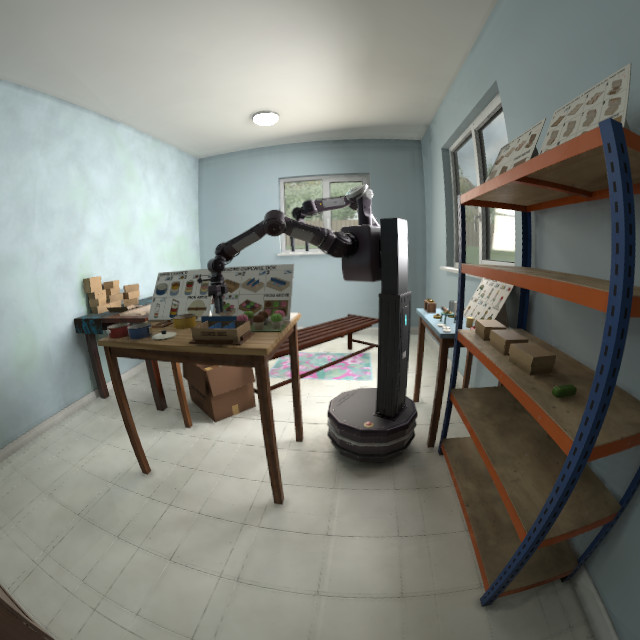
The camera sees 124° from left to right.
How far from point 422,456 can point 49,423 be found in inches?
106.98

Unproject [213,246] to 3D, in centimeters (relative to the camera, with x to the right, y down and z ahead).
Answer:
(-155.6, -107.4, 404.2)

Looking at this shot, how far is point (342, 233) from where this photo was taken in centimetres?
127.2

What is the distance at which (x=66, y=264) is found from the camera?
1.791 m

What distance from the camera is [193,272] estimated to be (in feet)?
5.091

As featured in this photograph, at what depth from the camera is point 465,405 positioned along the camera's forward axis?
1243 millimetres

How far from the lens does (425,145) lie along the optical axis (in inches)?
123.74

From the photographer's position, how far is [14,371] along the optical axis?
4.179ft

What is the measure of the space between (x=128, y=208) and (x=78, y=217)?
707 millimetres

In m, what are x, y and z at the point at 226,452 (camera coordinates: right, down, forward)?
(-0.562, 0.796, 1.595)

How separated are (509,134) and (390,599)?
2.258 meters

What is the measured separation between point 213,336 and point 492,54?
2235mm

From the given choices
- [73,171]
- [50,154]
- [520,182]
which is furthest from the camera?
[73,171]

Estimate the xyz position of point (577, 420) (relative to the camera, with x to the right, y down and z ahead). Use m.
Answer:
(0.627, 0.245, 0.497)

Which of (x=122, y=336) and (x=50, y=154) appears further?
(x=50, y=154)

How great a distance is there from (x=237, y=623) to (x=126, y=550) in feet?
1.939

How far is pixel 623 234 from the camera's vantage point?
303 mm

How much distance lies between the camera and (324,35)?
135.1 centimetres

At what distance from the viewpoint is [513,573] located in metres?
0.503

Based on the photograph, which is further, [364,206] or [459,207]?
[364,206]

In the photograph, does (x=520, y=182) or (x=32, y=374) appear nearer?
(x=520, y=182)

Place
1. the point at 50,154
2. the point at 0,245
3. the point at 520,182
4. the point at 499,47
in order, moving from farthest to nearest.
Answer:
the point at 50,154 → the point at 0,245 → the point at 499,47 → the point at 520,182

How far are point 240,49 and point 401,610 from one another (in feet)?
10.353
